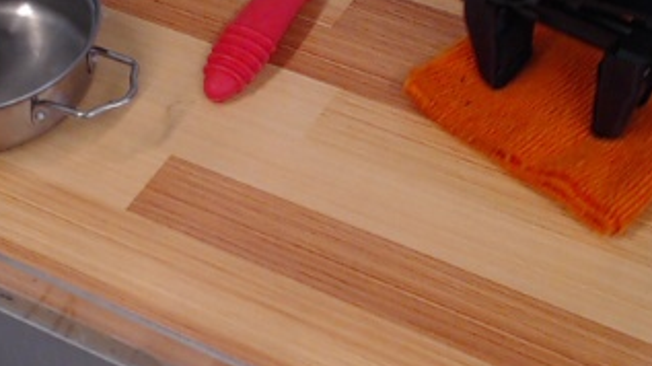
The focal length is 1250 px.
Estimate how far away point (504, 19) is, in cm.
46.3
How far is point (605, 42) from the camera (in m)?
0.444
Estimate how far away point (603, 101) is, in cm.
44.8
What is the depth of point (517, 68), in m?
0.498
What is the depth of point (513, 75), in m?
0.497
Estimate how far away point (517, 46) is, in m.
0.489
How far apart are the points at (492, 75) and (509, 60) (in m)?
0.012
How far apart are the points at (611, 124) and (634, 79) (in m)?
0.026
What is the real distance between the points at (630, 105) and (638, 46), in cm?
2.2
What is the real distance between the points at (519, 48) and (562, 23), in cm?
4.1
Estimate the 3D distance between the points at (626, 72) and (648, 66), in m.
0.008
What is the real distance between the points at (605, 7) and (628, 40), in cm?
2.1
